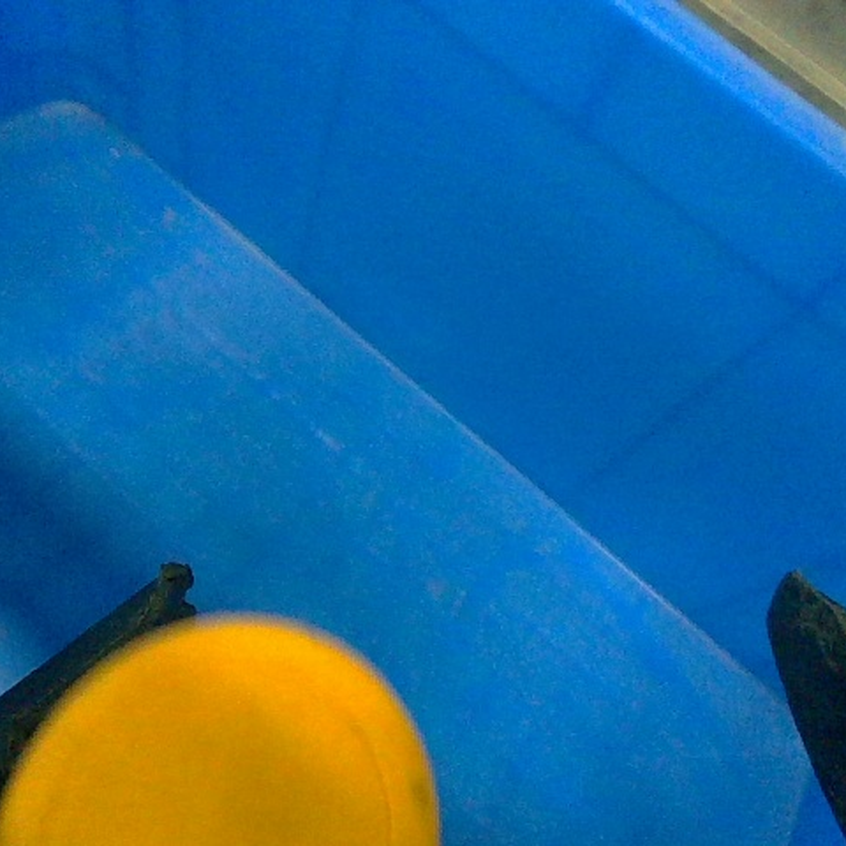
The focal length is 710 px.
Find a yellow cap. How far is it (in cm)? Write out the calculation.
Location: (231, 730)
Endpoints: (39, 730), (415, 730)
Size in pixels = 415 − 39 = 376 px
Real size ≈ 3.6 cm
Distance from the camera = focal length × real size / size in pixels = 710 × 3.6 / 376 = 6.8 cm
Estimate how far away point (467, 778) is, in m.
0.23
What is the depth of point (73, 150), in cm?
29.1
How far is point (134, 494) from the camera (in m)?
0.24
